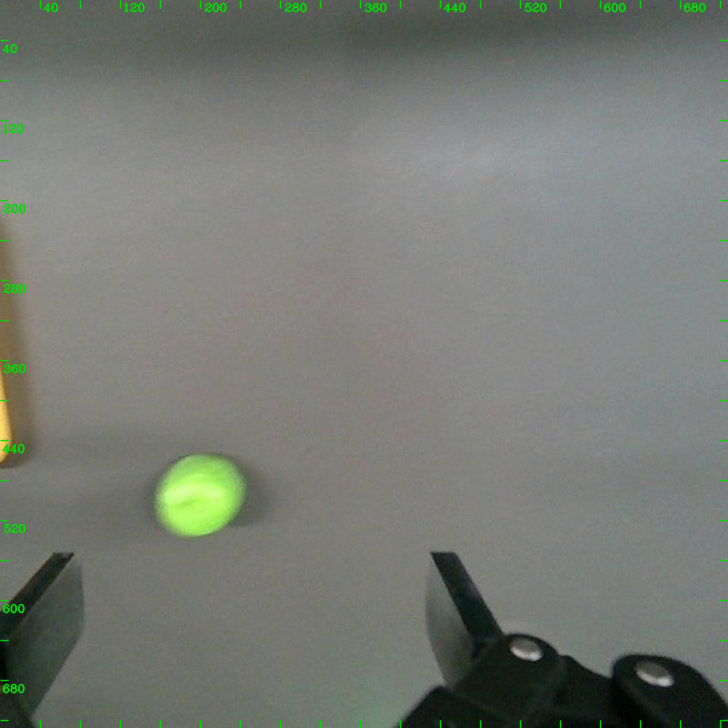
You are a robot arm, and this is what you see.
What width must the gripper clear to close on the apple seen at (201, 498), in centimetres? 8.7
